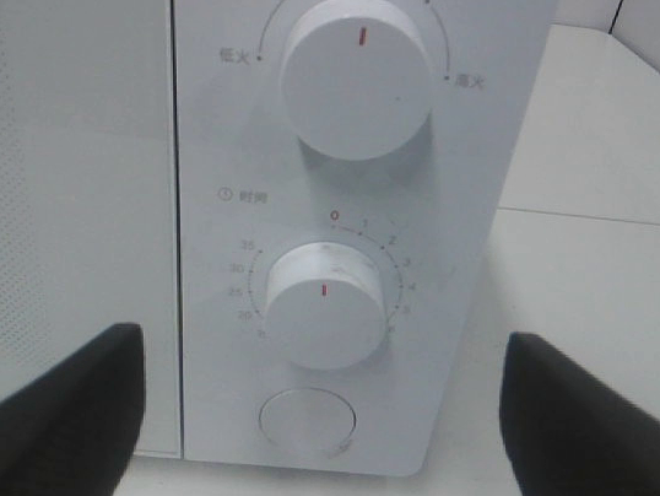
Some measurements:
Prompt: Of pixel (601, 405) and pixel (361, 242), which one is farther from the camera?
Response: pixel (361, 242)

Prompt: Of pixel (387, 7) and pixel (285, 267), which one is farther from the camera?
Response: pixel (285, 267)

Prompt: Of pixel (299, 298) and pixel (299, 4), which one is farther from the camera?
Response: pixel (299, 298)

